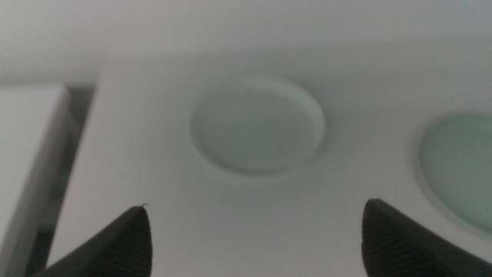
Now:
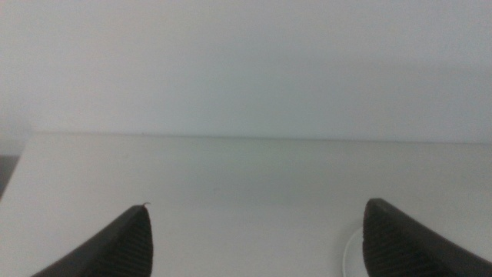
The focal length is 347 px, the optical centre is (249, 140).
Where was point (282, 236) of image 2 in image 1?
[355, 129]
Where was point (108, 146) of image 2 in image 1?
[176, 59]
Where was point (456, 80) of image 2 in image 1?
out of view
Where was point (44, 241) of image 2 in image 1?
[134, 143]
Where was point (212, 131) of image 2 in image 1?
[274, 35]
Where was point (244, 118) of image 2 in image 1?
[307, 15]
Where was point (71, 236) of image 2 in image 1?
[156, 138]
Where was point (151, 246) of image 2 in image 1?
on the gripper
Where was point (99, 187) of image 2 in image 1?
[174, 96]
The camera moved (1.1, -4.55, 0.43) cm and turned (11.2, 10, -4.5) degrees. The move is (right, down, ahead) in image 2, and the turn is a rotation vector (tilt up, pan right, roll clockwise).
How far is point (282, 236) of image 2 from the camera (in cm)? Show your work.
Same point in image 1: (355, 129)
Lens distortion: small
Without the rotation = (355, 129) rotated by (-11.2, -10, 4.5) degrees = (290, 202)
Parallax in y = 202 - 236 = -34 px
Pixels from centre = 202 - 140 = 62 px
Depth = (focal length · move down - pixels from centre · move ahead) / parallax = (347 · (-4.55) - 62 · 0.43) / (-34) = (-1578.85 - 26.66) / (-34) = -1605.51 / (-34) = 47.2 cm
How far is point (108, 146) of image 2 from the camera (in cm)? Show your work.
Same point in image 1: (176, 59)
Lens distortion: small
Without the rotation = (176, 59) rotated by (-11.2, -10, 4.5) degrees = (117, 118)
Parallax in y = 118 - 146 = -28 px
Pixels from centre = 118 - 140 = -22 px
Depth = (focal length · move down - pixels from centre · move ahead) / parallax = (347 · (-4.55) - (-22) · 0.43) / (-28) = (-1578.85 - (-9.46)) / (-28) = -1569.39 / (-28) = 56.0 cm
